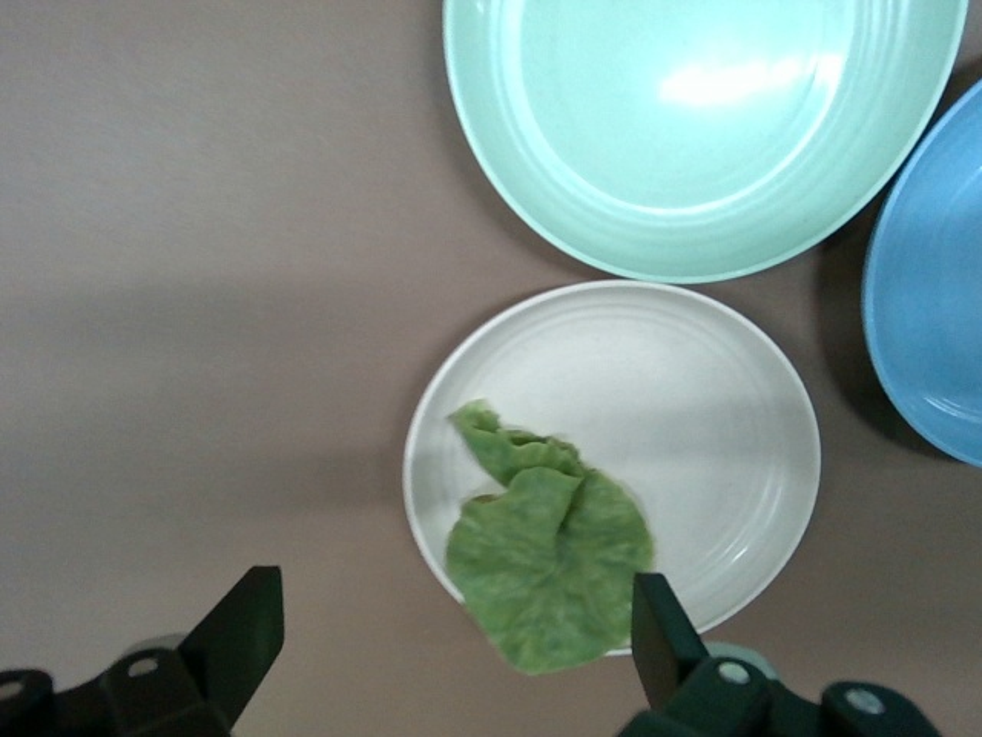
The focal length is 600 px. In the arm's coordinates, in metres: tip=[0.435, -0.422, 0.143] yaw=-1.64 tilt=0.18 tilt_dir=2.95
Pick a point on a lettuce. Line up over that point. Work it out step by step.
Lettuce: pixel (547, 553)
Going straight down, the gripper lands at: (480, 429)
Error right in the image ≈ 0.033 m
Error up in the image ≈ -0.066 m
Image right, in the arm's axes = (cos(yaw), sin(yaw)) = (cos(-1.64), sin(-1.64)) = (-0.069, -0.998)
Image up, in the arm's axes = (-sin(yaw), cos(yaw)) = (0.998, -0.069)
Move = error right · image right + error up · image up = 0.033 · (-0.069, -0.998) + (-0.066) · (0.998, -0.069) = (-0.068, -0.028) m
New position = tip + move = (0.435, -0.422) + (-0.068, -0.028) = (0.367, -0.450) m
Distance to move = √((-0.068)² + (-0.028)²) = 0.074 m
Lined up to begin with (within 0.02 m)? 0.074 ≥ 0.02, so no
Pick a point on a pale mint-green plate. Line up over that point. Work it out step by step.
Pale mint-green plate: pixel (691, 142)
Going straight down, the gripper lands at: (480, 429)
Error right in the image ≈ 0.095 m
Error up in the image ≈ 0.132 m
Image right, in the arm's axes = (cos(yaw), sin(yaw)) = (cos(-1.64), sin(-1.64)) = (-0.069, -0.998)
Image up, in the arm's axes = (-sin(yaw), cos(yaw)) = (0.998, -0.069)
Move = error right · image right + error up · image up = 0.095 · (-0.069, -0.998) + 0.132 · (0.998, -0.069) = (0.125, -0.104) m
New position = tip + move = (0.435, -0.422) + (0.125, -0.104) = (0.560, -0.526) m
Distance to move = √(0.125² + (-0.104)²) = 0.163 m
Lined up to begin with (within 0.02 m)? 0.163 ≥ 0.02, so no
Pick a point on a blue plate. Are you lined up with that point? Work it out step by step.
Blue plate: pixel (922, 280)
Going straight down, the gripper lands at: (480, 429)
Error right in the image ≈ 0.206 m
Error up in the image ≈ 0.069 m
Image right, in the arm's axes = (cos(yaw), sin(yaw)) = (cos(-1.64), sin(-1.64)) = (-0.069, -0.998)
Image up, in the arm's axes = (-sin(yaw), cos(yaw)) = (0.998, -0.069)
Move = error right · image right + error up · image up = 0.206 · (-0.069, -0.998) + 0.069 · (0.998, -0.069) = (0.055, -0.210) m
New position = tip + move = (0.435, -0.422) + (0.055, -0.210) = (0.490, -0.632) m
Distance to move = √(0.055² + (-0.210)²) = 0.217 m
Lined up (within 0.02 m)? 0.217 ≥ 0.02, so no
